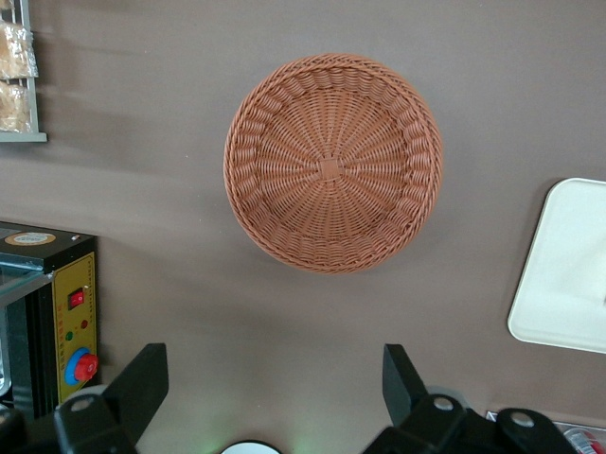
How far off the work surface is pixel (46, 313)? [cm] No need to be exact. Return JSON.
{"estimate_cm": 12}

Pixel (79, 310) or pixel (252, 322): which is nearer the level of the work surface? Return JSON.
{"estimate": "pixel (252, 322)"}

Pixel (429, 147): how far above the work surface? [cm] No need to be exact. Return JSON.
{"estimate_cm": 6}

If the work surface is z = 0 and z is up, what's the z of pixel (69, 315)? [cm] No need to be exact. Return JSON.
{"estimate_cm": 8}

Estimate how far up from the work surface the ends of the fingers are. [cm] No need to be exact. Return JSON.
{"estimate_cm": 41}

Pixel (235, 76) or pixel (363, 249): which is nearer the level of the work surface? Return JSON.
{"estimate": "pixel (235, 76)"}

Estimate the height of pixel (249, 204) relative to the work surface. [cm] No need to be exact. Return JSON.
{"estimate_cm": 3}

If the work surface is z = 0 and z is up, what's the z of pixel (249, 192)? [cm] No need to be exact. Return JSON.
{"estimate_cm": 3}

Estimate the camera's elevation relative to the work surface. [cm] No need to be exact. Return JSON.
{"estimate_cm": 55}

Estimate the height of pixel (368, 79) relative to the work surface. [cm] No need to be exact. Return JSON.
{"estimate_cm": 5}

